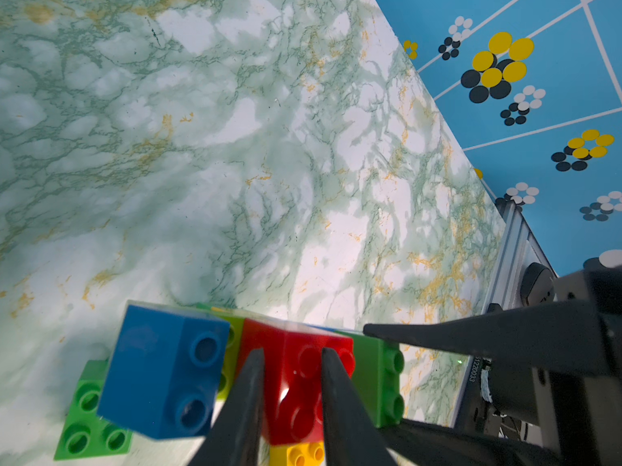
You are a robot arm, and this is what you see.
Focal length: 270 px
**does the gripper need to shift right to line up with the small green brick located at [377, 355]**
Yes

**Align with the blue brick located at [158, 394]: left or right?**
Left

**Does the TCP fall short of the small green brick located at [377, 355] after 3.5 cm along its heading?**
No

